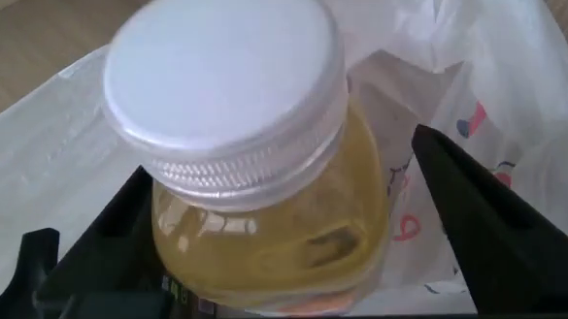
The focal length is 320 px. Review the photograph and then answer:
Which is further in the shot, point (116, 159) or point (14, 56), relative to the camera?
point (14, 56)

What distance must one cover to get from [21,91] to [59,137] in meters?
0.18

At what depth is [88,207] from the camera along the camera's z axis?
171 millimetres

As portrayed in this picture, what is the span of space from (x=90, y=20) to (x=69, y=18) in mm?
27

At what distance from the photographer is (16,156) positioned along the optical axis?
0.532ft

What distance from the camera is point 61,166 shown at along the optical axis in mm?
168

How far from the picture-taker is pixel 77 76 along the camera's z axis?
0.558 ft

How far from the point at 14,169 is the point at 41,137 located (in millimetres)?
21

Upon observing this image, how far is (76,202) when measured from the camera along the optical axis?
0.17 m

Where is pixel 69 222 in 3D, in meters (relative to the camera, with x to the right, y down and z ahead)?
(-0.116, 0.034, 0.168)

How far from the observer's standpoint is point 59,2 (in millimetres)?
364

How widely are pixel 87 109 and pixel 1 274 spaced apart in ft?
0.31

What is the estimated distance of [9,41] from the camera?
1.074 feet

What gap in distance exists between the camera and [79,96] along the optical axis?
17.1 centimetres

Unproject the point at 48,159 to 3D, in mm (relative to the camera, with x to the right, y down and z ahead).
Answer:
(-127, 0, 166)

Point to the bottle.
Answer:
[246, 175]

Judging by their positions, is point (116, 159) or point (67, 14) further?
point (67, 14)
